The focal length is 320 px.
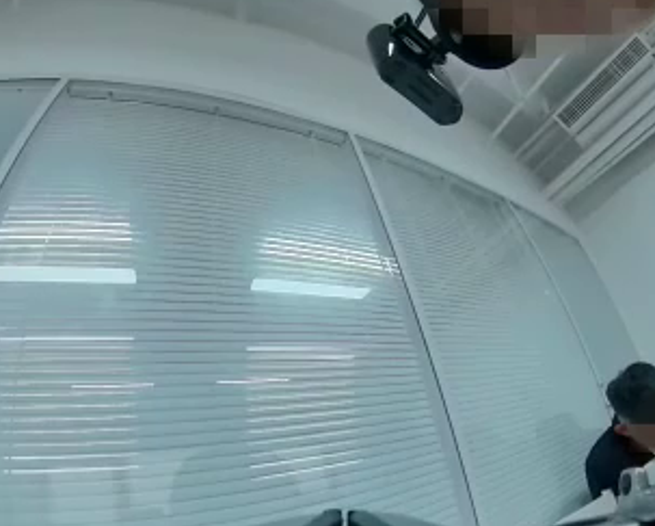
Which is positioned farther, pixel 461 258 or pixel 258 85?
pixel 258 85

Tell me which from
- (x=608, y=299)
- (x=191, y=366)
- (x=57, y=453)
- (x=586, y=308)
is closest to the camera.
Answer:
(x=57, y=453)

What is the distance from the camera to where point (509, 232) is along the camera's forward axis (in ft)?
5.21

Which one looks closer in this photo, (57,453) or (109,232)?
(57,453)

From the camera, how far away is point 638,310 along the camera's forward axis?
180.5 cm

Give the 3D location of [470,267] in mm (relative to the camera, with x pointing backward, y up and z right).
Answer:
(-1191, -1, 539)

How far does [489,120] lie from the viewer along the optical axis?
2638mm

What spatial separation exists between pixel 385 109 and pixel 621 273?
209.2 centimetres

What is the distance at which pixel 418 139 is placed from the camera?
1699 millimetres

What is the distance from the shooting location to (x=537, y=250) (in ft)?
5.40

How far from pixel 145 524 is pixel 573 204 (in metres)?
3.41

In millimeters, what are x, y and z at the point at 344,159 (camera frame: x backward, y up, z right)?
(-1287, 405, 65)

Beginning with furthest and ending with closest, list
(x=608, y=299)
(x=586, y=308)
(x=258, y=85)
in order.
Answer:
1. (x=608, y=299)
2. (x=586, y=308)
3. (x=258, y=85)

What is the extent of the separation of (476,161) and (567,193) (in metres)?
1.12

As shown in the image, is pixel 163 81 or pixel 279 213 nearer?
pixel 279 213

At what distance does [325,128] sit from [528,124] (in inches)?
86.59

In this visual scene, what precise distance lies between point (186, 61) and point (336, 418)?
1.44m

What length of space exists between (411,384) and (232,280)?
500 millimetres

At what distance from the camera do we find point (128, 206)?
2.433ft

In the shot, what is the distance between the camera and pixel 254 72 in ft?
4.60

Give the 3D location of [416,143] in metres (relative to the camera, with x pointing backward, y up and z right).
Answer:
(-1.645, 0.614, 0.439)

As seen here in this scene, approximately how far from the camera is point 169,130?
987 mm

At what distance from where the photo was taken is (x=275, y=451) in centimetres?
53.3
